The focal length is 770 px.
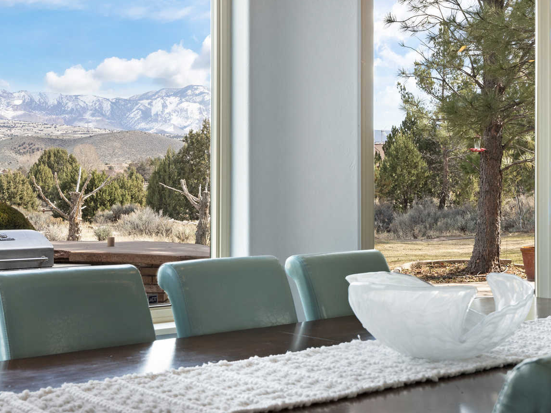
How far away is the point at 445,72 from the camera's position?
363cm

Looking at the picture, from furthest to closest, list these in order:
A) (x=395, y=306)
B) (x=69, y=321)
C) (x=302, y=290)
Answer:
1. (x=302, y=290)
2. (x=69, y=321)
3. (x=395, y=306)

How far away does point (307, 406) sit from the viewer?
4.21 ft

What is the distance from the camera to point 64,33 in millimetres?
3278

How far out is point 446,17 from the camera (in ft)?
11.8

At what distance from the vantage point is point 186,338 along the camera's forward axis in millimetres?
1909

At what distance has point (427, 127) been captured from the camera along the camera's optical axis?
3.66 metres

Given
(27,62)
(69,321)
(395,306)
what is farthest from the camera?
(27,62)

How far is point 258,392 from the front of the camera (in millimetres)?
1337

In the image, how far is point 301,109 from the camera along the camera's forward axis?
11.8 ft

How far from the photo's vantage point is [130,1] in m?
3.45

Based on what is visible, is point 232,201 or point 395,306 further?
point 232,201

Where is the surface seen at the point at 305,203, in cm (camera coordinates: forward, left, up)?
(358, -14, 1)

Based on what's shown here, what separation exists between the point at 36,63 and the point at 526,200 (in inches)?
89.1

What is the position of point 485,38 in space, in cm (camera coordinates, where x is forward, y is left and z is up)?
(358, -98, 79)

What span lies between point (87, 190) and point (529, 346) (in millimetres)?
2140

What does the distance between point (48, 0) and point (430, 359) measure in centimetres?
238

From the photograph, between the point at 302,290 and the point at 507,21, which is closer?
the point at 302,290

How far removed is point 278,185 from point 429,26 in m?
1.05

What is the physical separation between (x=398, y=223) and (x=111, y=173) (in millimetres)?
1355

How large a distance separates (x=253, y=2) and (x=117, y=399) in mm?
2564

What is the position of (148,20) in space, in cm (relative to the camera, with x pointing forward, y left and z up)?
(349, 58, 84)
